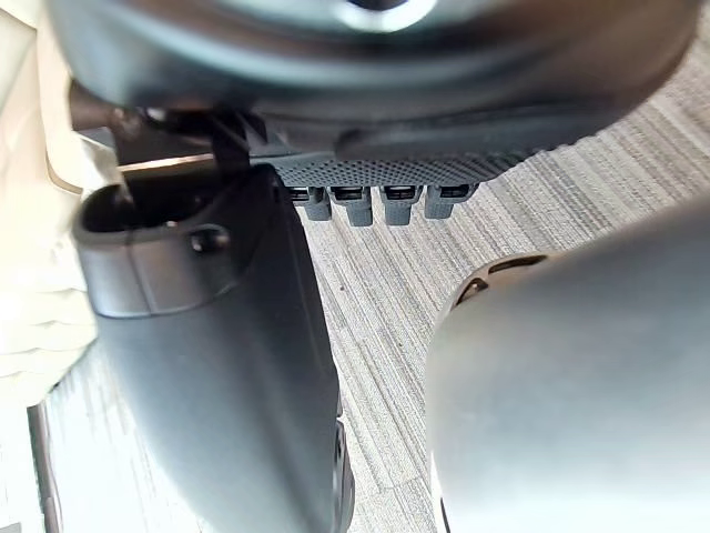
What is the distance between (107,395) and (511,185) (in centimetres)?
152.4

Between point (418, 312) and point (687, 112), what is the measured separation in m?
0.505

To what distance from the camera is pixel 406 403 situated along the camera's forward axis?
658 mm

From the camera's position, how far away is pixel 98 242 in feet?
0.135

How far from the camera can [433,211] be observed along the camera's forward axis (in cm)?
13.2

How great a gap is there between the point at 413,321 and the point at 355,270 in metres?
0.173

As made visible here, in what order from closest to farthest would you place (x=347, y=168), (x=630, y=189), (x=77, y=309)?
(x=347, y=168)
(x=630, y=189)
(x=77, y=309)

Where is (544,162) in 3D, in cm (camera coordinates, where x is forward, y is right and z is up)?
(55.8, 30.4, 18.1)

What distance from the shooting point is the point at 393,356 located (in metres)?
0.680

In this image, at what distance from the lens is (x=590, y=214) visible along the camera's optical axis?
519 millimetres

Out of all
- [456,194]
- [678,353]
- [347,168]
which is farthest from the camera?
[456,194]

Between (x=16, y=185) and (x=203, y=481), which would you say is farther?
(x=16, y=185)

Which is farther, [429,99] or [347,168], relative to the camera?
[347,168]

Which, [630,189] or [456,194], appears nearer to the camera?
[456,194]

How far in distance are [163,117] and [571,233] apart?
60.2cm

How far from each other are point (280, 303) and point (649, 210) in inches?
24.13

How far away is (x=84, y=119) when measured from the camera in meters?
0.049

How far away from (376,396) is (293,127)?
69.9 centimetres

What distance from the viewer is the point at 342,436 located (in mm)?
87

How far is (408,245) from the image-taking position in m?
0.678

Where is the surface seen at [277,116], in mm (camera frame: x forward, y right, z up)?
(53, -13, 25)

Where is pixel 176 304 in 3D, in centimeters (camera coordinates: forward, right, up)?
(4.4, -2.4, -0.4)

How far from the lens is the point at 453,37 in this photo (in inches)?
1.67
